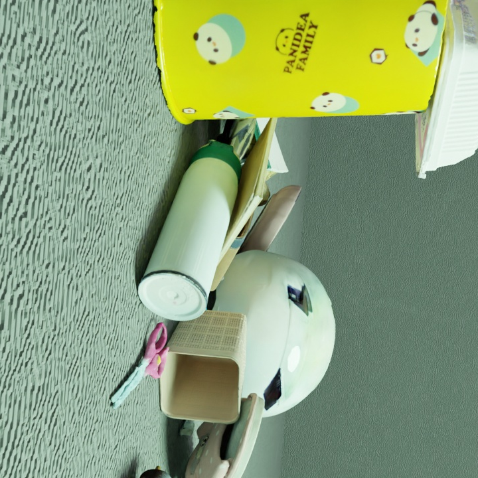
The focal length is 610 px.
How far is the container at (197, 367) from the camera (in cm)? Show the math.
Opposite edges: (208, 310), (208, 422)
Physical span across the view ≈ 13.1 cm
Apparent span = 422 - 310 = 112 px
Depth = focal length × physical span / apparent span = 610 × 13.1 / 112 = 71.3 cm
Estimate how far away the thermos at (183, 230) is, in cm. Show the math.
Opposite edges: (232, 146), (162, 317)
Physical span across the view ≈ 19.6 cm
Apparent span = √((232 - 162)² + (317 - 146)²) = 185 px
Depth = focal length × physical span / apparent span = 610 × 19.6 / 185 = 64.6 cm
